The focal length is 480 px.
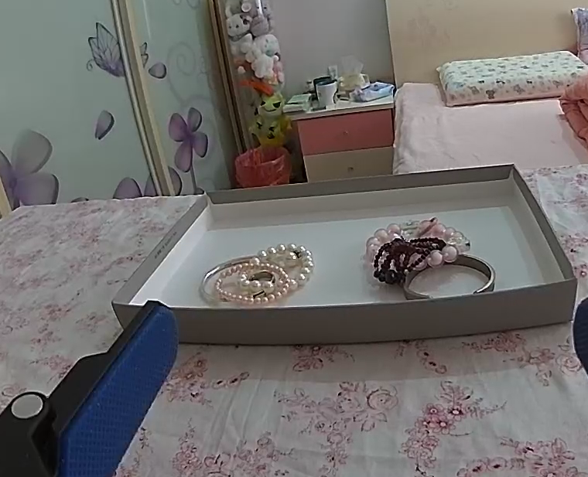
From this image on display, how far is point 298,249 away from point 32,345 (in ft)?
0.847

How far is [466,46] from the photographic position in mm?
2045

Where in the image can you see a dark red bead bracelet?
[390, 263]

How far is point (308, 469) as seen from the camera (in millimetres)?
230

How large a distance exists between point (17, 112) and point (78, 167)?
11.91 inches

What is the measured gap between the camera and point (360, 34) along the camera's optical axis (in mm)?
2211

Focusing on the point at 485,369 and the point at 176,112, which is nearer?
the point at 485,369

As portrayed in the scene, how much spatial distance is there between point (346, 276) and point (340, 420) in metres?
0.147

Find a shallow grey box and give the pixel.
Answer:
(347,325)

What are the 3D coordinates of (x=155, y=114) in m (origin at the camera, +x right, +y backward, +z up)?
(-0.555, -1.785, 0.468)

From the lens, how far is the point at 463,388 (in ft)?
0.831

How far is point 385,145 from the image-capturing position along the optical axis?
208.2 cm

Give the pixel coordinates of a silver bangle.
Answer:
(216,282)

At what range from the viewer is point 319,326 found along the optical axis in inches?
12.03

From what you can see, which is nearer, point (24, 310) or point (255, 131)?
point (24, 310)

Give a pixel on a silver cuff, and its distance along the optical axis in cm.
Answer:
(452, 282), 34.1 cm

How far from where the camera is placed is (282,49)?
2.333m

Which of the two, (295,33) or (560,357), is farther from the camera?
(295,33)

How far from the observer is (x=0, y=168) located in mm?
1070

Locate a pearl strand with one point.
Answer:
(266, 276)

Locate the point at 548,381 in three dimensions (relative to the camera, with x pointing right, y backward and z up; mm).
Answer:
(140, -237, -87)

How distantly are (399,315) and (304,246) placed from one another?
166 mm
